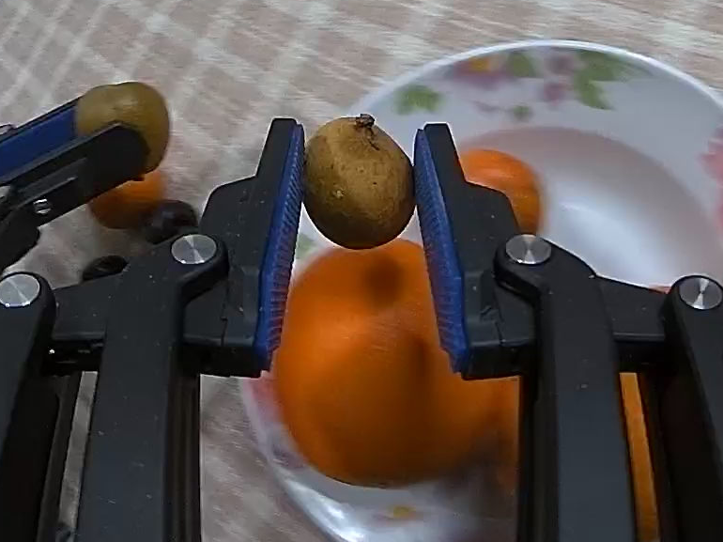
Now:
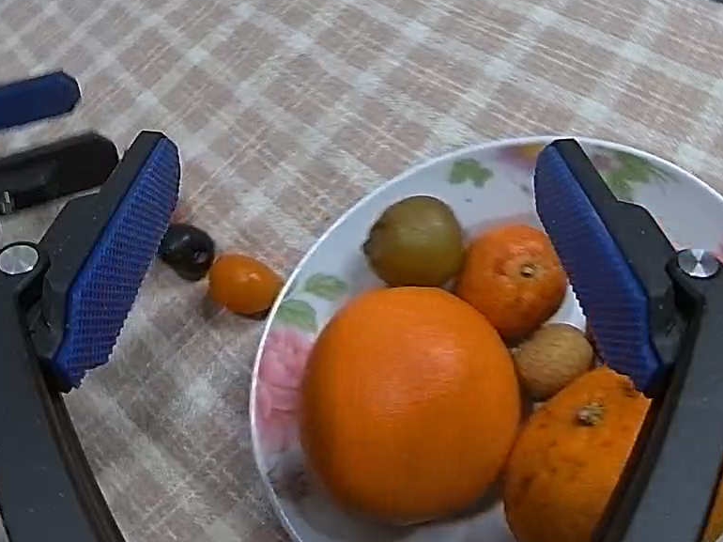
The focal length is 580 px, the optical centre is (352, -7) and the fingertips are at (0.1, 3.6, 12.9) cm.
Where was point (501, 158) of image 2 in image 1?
[455, 76]
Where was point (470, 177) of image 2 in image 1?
[421, 104]
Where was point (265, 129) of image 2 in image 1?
[228, 83]
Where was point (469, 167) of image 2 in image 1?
[419, 94]
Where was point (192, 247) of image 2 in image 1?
[174, 221]
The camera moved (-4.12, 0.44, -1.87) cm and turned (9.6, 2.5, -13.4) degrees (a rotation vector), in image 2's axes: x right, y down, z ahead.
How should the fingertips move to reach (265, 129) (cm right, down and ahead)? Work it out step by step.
Match in image 1: (228, 83)
Lens distortion: small
Without the rotation = (228, 83) rotated by (-9.6, -2.5, 13.4) degrees = (166, 150)
Shift in x = 166 − 265 = -99 px
Pixels from centre = 166 − 352 = -186 px
Depth = (focal length × move right − pixels from centre × move ahead) ÷ shift = (580 × (-4.12) − (-186) × (-1.87)) ÷ (-99) = (-2389.6 − 347.82) ÷ (-99) = -2737.42 ÷ (-99) = 27.7 cm
Right of the camera ≈ -4.3 cm
Down from the camera ≈ 6.7 cm
From the fingertips = (right, down, depth) − fingertips = (-4.3, 6.7, 27.7) − (0.1, 3.6, 12.9) = (-4.4, 3.1, 14.8) cm
Would closing now pinch that exact spot? no
